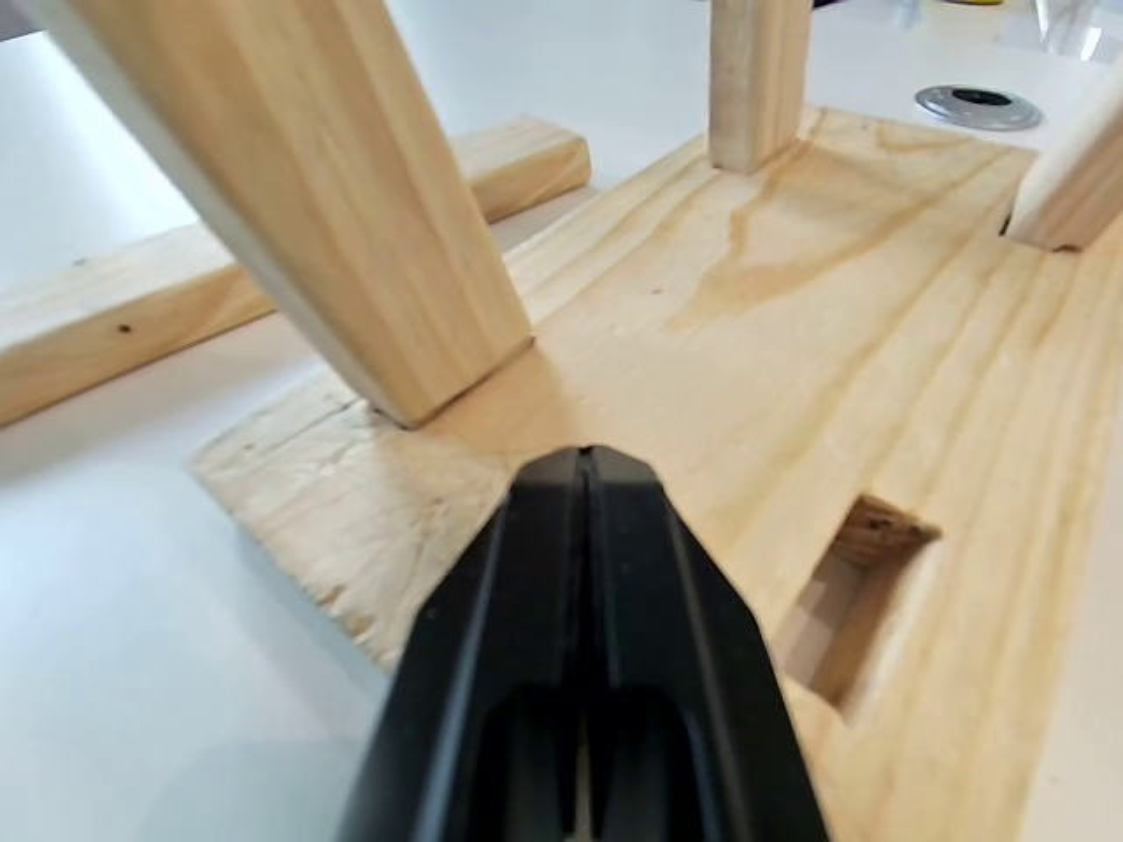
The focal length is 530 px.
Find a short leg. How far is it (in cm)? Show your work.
Position in the image: (325, 195)
Edges: (211, 228), (409, 58)
Size in the image = √((409 − 211)² + (228 − 58)²) = 261 px
Real size ≈ 4.5 cm
Distance from the camera = focal length × real size / size in the image = 530 × 4.5 / 261 = 9.1 cm
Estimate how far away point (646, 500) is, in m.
0.080
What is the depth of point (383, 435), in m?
0.115
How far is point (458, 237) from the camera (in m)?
0.108
